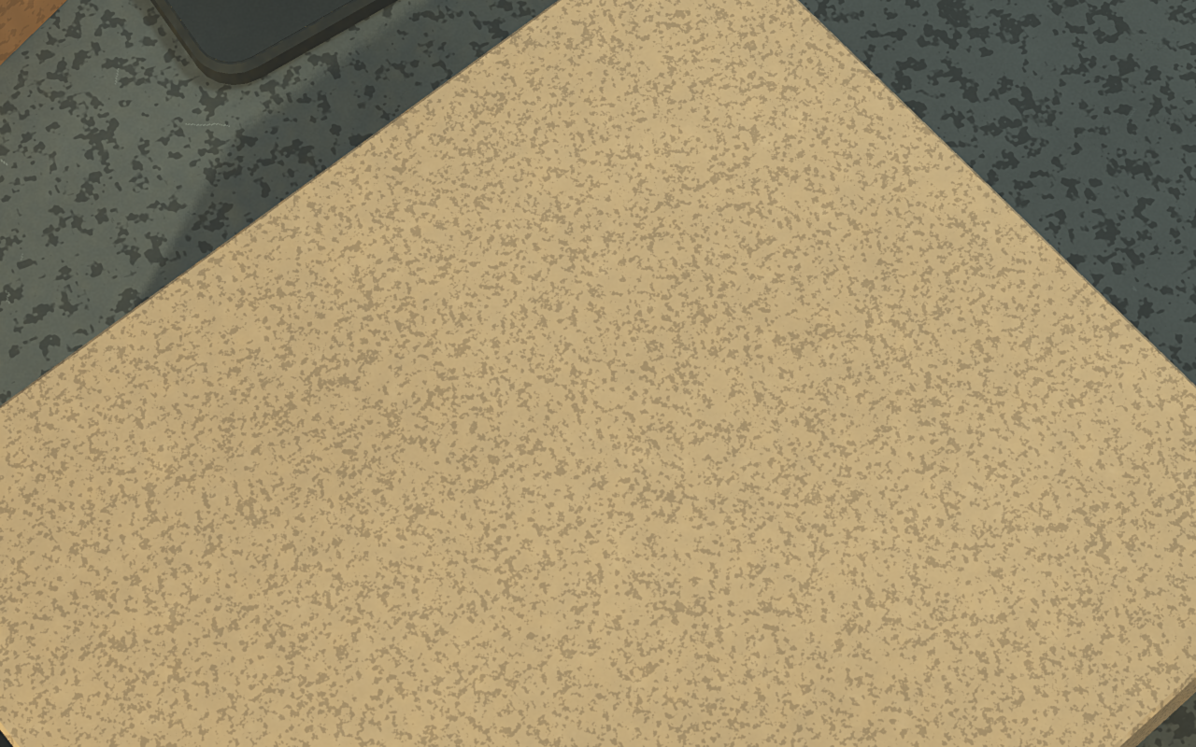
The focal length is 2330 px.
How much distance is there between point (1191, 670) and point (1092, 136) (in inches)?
6.35

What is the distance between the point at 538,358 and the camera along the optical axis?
1.391 ft

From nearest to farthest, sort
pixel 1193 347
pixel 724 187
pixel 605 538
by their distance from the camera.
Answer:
1. pixel 605 538
2. pixel 724 187
3. pixel 1193 347

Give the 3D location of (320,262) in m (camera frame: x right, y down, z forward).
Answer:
(-0.051, -0.020, 0.431)

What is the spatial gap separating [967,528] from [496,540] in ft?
0.27

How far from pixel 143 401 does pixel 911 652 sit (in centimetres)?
14.4

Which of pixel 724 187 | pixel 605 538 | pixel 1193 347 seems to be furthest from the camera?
pixel 1193 347

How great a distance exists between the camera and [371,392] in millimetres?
421

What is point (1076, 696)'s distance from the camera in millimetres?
400

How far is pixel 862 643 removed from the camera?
0.40 metres

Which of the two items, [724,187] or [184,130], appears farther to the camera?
[184,130]

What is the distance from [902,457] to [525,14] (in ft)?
0.55

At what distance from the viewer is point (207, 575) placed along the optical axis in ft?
1.34

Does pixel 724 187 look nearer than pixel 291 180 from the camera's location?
Yes

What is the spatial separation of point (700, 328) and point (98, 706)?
0.13 m

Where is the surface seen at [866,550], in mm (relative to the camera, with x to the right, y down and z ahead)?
(47, 31, 410)

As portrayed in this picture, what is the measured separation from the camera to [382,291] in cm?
42.9

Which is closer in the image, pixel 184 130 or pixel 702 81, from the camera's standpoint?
pixel 702 81

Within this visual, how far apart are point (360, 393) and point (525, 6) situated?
148mm

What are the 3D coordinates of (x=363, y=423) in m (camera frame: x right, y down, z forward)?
(-0.042, 0.009, 0.419)

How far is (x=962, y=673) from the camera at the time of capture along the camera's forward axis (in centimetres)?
40.2

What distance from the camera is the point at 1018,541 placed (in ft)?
1.35

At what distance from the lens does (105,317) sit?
505 millimetres
